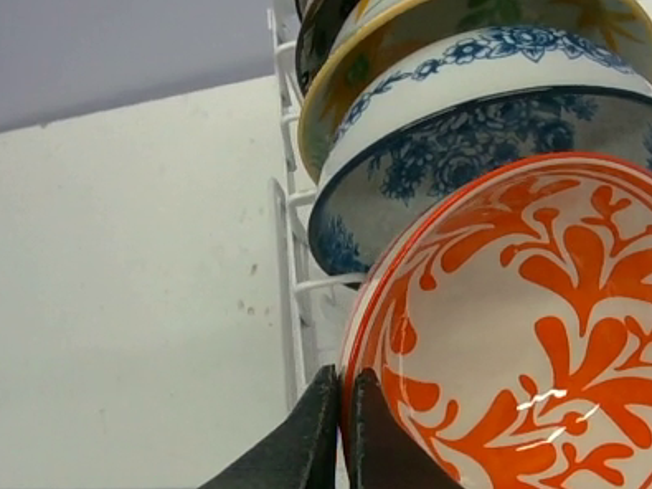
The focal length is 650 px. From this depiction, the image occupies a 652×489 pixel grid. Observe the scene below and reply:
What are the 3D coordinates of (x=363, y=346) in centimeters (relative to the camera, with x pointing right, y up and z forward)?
(0.9, -2.4, 15.1)

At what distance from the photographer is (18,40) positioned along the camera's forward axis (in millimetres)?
607

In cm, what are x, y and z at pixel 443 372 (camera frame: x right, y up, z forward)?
(3.4, -3.8, 18.5)

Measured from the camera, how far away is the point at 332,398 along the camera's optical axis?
0.427 feet

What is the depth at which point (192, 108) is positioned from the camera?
0.651 m

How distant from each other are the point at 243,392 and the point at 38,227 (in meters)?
0.275

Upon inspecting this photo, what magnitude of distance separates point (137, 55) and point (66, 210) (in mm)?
159

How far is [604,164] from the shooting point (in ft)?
0.550

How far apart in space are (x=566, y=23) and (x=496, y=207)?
58 mm

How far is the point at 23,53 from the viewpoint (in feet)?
2.033

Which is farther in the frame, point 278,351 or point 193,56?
point 193,56

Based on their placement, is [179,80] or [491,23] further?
[179,80]

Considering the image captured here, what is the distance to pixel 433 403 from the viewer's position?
18.3 cm

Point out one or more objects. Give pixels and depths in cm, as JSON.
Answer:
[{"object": "red-orange bowl", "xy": [550, 337], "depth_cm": 18.8}]

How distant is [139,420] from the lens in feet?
1.671

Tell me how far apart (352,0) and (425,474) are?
17.0cm

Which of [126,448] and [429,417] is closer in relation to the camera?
[429,417]

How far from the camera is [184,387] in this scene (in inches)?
20.19
